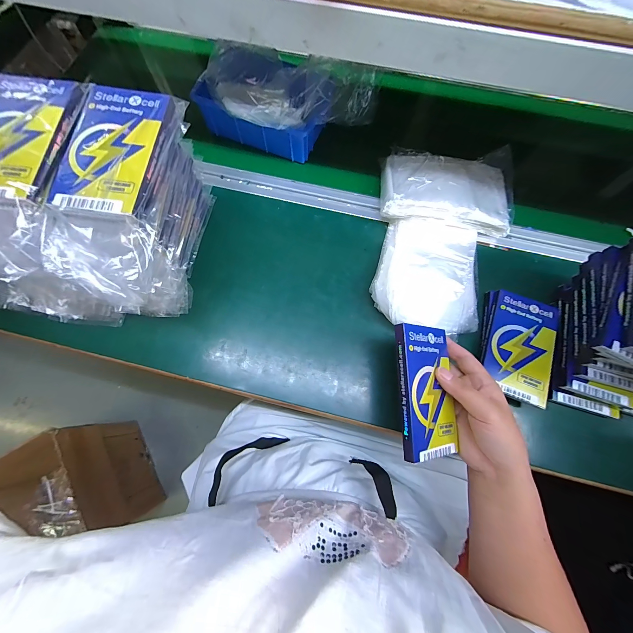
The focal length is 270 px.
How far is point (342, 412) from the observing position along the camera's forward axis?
0.338 meters

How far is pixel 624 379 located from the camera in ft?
0.990

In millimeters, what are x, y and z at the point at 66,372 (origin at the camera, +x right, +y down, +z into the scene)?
(-986, 221, 1078)

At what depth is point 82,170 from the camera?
0.241 m

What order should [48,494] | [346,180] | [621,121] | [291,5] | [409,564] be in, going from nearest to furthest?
[409,564]
[291,5]
[346,180]
[621,121]
[48,494]

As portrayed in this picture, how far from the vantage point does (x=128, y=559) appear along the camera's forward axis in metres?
0.180

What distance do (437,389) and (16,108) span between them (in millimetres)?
495

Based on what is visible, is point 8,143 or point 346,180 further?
point 346,180

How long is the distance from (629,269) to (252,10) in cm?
45.3

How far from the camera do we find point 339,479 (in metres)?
0.344

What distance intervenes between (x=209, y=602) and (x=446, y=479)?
1.190ft

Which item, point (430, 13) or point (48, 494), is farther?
point (48, 494)

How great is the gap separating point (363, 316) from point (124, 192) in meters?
0.292

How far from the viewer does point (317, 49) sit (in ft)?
0.889

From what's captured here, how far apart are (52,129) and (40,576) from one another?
1.129ft

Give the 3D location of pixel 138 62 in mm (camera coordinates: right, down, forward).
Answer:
(-413, -589, 633)

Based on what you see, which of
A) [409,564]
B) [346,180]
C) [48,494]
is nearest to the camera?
[409,564]

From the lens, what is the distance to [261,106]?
35.8 centimetres

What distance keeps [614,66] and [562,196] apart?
0.625m

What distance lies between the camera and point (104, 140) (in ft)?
0.815

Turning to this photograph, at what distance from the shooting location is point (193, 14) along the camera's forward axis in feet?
0.885

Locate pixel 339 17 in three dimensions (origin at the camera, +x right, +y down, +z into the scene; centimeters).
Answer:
(2.1, -26.9, 24.5)

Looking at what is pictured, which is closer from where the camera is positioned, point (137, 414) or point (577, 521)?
point (577, 521)
